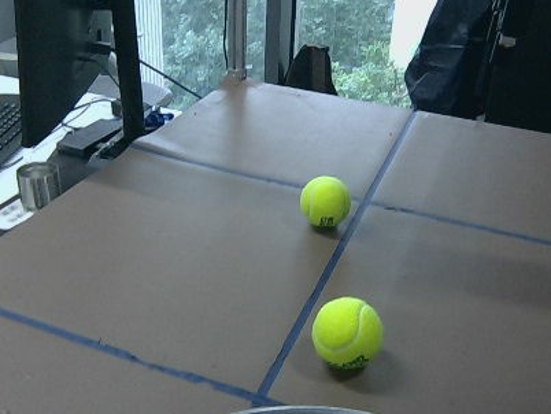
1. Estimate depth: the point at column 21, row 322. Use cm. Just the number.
67.7
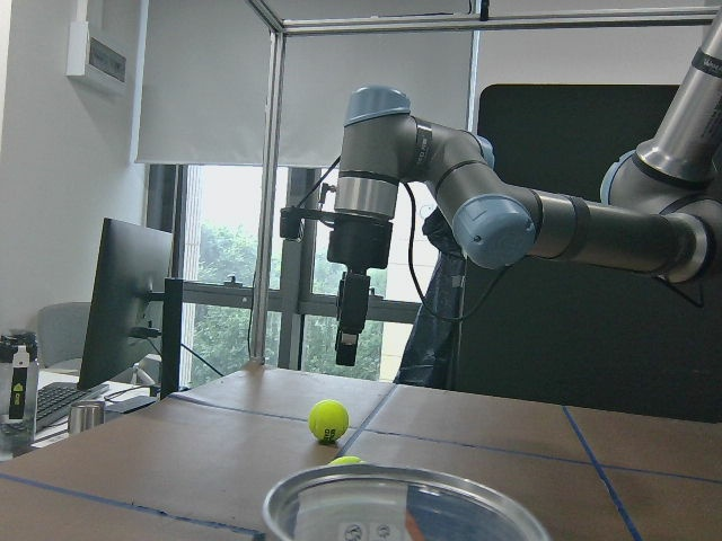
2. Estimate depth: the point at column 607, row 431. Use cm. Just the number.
104.4
